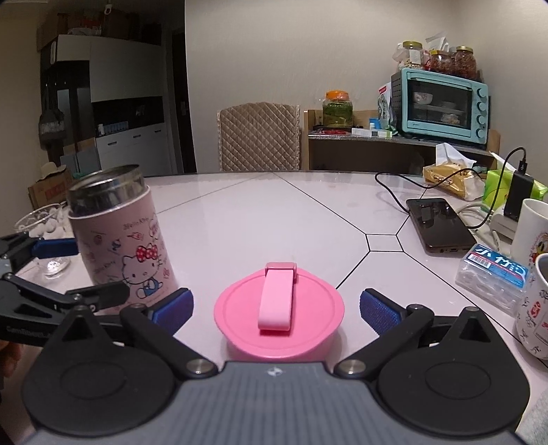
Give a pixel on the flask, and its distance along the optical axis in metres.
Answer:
[125,246], 0.180 metres

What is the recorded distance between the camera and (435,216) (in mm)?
333

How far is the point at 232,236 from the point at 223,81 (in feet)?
4.21

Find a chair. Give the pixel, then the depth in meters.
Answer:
[259, 138], 1.255 meters

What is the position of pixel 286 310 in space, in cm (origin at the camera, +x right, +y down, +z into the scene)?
(0.8, 5.6, 15.8)

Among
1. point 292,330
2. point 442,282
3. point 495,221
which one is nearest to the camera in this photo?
point 292,330

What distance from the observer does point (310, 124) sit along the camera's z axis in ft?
3.43

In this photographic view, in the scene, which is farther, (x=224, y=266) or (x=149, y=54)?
(x=149, y=54)

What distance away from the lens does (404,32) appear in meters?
0.96

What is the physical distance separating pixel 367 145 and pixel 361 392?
128.8 centimetres

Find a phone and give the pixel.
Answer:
(439, 221)

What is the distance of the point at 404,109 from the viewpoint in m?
0.92

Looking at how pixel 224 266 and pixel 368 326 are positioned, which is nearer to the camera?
pixel 368 326

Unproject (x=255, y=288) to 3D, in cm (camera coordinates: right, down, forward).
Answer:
(-1.4, 5.1, 19.7)

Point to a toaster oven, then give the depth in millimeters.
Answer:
[446,106], 877 millimeters

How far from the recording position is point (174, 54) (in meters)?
2.60

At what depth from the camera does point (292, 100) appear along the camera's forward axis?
1275mm

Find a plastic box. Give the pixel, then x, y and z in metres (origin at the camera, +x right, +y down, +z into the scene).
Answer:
[495,277], at (0.214, 0.051, 0.179)

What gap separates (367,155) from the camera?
3.929ft

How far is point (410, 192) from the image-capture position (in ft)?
1.58

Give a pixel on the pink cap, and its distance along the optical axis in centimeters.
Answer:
(278,315), 15.5 centimeters

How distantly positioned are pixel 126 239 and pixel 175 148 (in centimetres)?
324.6

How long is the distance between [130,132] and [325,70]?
2119 mm
